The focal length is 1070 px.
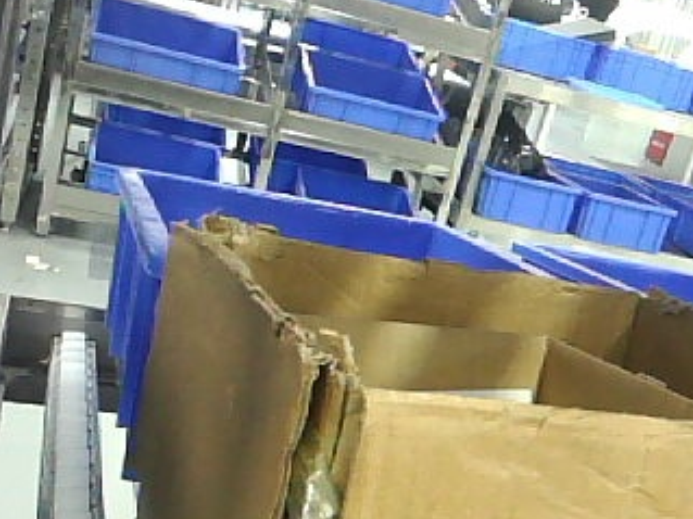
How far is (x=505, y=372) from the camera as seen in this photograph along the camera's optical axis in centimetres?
62.0

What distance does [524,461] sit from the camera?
32.9 centimetres

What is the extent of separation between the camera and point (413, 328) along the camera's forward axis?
59.2 centimetres

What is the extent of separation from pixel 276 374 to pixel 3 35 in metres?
0.562

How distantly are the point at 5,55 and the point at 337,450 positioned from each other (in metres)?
0.605

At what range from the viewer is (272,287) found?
1.953ft

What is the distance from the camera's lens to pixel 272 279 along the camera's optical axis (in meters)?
0.594

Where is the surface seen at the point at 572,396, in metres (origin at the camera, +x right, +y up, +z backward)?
(0.125, -0.076, -0.592)

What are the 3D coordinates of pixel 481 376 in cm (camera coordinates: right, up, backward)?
(7.7, -6.8, -61.4)

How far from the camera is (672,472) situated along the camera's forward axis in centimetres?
34.7

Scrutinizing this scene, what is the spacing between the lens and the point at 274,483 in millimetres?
337

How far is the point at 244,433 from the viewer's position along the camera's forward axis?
381 millimetres

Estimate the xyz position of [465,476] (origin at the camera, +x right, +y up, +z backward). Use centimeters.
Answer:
(3.6, -6.6, -32.4)

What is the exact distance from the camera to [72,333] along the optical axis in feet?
3.194

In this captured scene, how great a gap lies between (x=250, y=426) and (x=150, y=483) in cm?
22.1
